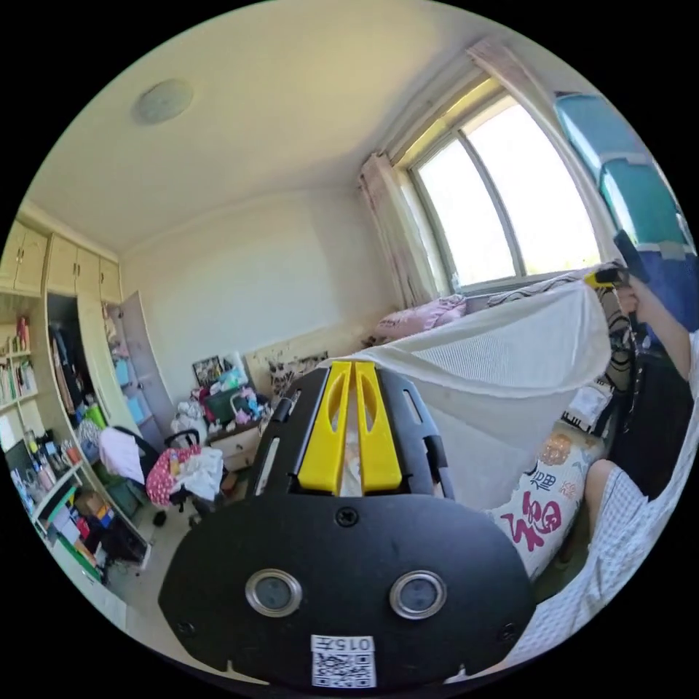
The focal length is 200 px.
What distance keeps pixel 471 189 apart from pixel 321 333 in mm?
2144

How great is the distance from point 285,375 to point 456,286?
192.0 centimetres

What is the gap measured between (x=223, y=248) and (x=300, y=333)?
137.5cm

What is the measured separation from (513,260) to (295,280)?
2192 mm

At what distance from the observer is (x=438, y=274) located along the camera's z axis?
6.277 feet

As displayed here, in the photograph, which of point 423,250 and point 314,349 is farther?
point 314,349

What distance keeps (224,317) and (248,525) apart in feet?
7.929

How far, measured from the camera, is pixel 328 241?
230.1 cm

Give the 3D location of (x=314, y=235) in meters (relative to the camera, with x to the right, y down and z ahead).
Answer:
(-0.474, -1.481, 2.239)

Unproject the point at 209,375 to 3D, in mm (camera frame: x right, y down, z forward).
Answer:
(-1562, 208, 1890)

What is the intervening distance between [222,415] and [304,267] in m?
1.840

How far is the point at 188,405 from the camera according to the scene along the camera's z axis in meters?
1.507

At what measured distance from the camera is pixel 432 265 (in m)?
1.878

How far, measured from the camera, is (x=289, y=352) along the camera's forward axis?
2186 mm

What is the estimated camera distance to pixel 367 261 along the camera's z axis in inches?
98.05

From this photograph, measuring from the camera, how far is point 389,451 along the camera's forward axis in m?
0.069

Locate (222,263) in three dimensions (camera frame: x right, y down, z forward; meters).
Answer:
(-1.487, -1.044, 1.903)

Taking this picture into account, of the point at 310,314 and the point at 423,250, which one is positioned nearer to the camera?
the point at 423,250

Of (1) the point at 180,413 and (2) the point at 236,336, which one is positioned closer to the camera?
(1) the point at 180,413

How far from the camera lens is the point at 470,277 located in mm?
1732

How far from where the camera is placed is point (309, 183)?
201.0 centimetres
